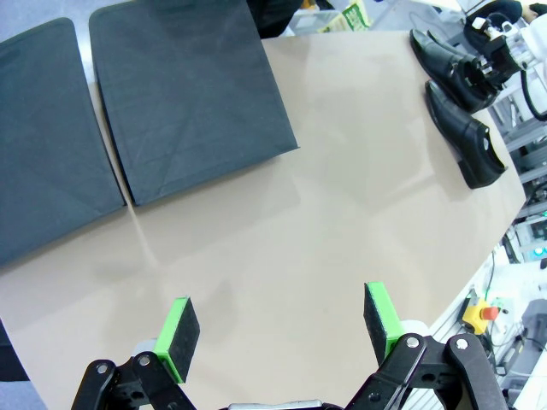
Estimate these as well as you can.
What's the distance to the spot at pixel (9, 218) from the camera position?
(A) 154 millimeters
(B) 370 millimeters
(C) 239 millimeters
C
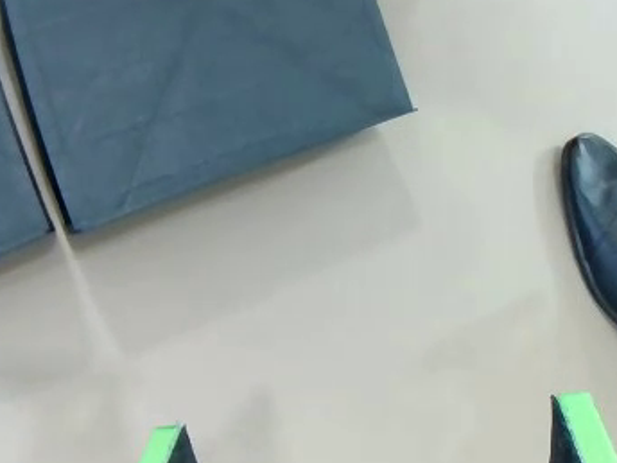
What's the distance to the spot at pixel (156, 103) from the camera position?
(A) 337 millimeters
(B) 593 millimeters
A
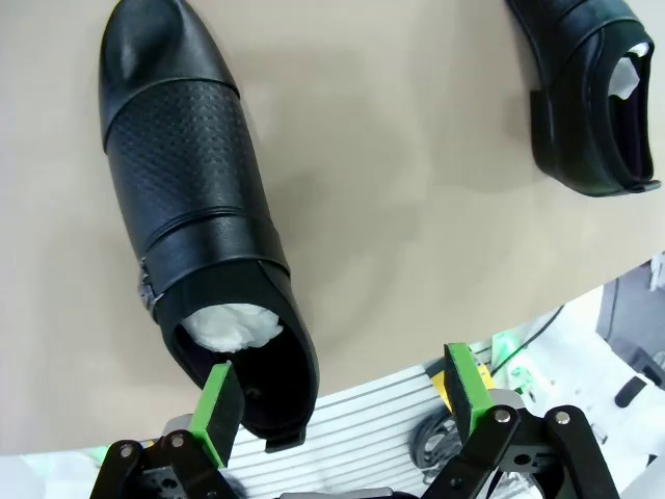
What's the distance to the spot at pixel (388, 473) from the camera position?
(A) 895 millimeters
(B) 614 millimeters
B
